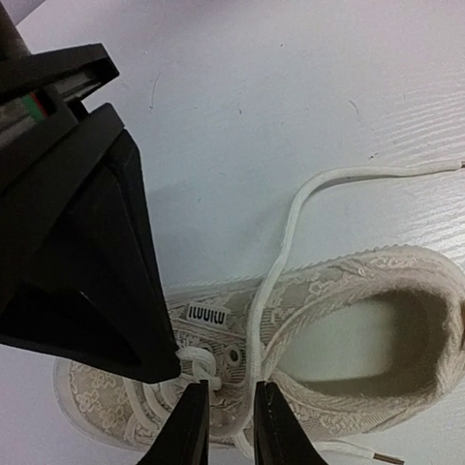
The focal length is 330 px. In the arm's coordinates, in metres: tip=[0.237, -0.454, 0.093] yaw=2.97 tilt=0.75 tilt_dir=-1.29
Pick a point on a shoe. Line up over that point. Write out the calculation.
Shoe: pixel (245, 331)
Spot straight below the gripper: (236, 393)
Gap right in the picture ≈ -0.006 m (measured parallel to the ground, though from here the point appears right of the landing spot)
Gap up in the picture ≈ 0.017 m
Picture right, in the arm's axes = (cos(yaw), sin(yaw)) = (cos(2.97), sin(2.97)) = (-0.985, 0.171)
Picture up, in the arm's axes = (-sin(yaw), cos(yaw)) = (-0.171, -0.985)
Move = gap right · picture right + gap up · picture up = -0.006 · (-0.985, 0.171) + 0.017 · (-0.171, -0.985) = (0.003, -0.018) m
Target = tip + move = (0.237, -0.454) + (0.003, -0.018) = (0.240, -0.472) m
Distance to move = √(0.003² + (-0.018)²) = 0.018 m
Lined up to begin with (within 0.02 m)? 0.018 < 0.02, so yes
